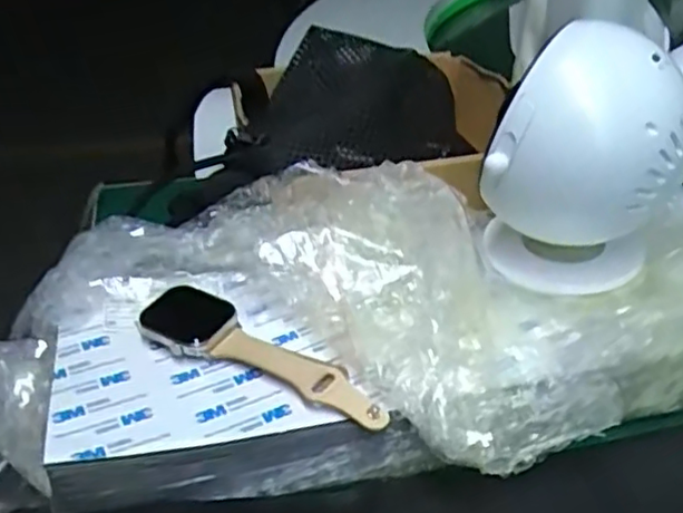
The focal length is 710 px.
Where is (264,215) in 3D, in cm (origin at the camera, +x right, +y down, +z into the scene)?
(-4.0, -2.1, 36.7)

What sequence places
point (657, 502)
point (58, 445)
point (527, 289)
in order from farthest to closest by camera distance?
1. point (527, 289)
2. point (657, 502)
3. point (58, 445)

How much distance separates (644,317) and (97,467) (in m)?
0.24

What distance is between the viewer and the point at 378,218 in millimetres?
362

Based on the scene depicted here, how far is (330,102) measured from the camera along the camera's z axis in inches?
15.81

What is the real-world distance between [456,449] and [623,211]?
0.444ft

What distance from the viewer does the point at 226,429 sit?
297mm

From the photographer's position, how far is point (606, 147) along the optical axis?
1.027ft

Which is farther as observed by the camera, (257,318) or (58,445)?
(257,318)

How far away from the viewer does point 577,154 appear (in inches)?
12.39

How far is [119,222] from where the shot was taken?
0.39 meters

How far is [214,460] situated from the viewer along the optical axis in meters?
0.29

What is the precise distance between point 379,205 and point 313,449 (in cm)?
12.9

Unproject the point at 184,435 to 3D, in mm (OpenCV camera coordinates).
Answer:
(-65, 74, 292)

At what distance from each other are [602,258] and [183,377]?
0.23m

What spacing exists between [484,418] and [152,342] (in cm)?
15.8

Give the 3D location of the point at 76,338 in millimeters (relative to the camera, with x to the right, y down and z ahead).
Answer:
(-126, 39, 340)

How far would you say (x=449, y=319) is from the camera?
314mm

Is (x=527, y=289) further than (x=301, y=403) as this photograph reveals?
Yes

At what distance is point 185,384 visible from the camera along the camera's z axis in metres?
0.32

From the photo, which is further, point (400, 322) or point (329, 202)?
point (329, 202)

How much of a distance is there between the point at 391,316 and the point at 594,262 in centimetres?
12.5

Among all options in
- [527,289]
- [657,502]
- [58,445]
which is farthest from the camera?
[527,289]
